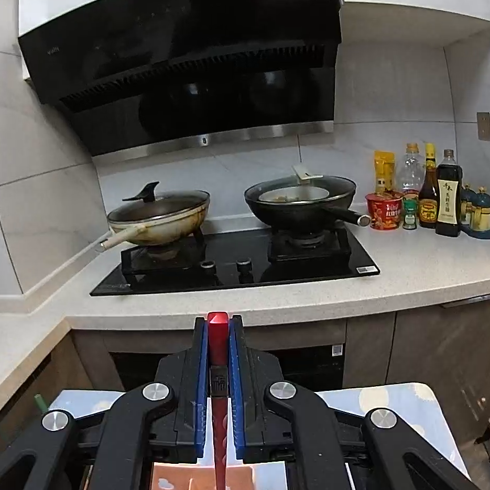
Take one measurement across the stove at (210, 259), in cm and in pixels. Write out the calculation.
True size ≈ 72.1 cm
Edge pixels: (116, 266), (364, 249)
Size in pixels = √((364 - 116)² + (266 - 249)²) = 249 px
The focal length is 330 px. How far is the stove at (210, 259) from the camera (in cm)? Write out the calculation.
Distance from the camera = focal length · true size / size in pixels = 330 · 72.1 / 249 = 95.6 cm
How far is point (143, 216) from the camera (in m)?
0.87
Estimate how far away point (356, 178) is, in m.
1.10
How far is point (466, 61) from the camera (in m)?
0.75
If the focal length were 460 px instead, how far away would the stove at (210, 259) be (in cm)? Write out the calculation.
Distance from the camera = focal length · true size / size in pixels = 460 · 72.1 / 249 = 133.2 cm
